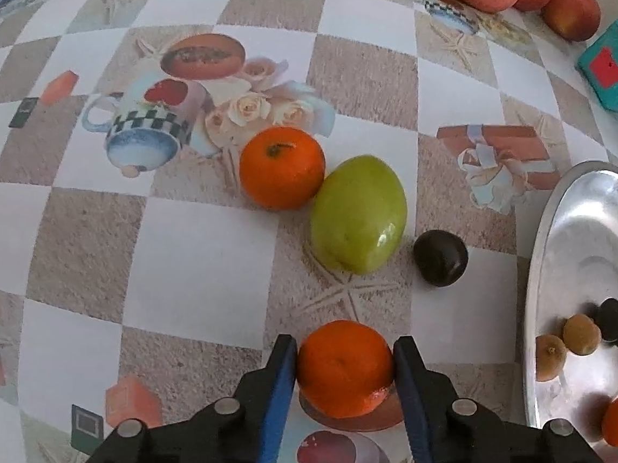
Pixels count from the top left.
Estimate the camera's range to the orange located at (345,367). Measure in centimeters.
10.7 centimeters.
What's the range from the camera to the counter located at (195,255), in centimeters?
13.8 centimeters.
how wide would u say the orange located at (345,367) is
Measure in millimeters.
33 millimeters.
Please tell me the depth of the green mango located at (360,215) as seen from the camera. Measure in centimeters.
12.1 centimeters.
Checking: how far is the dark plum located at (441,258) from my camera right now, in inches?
5.6 inches.
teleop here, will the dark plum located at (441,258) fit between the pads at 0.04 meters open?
Yes.
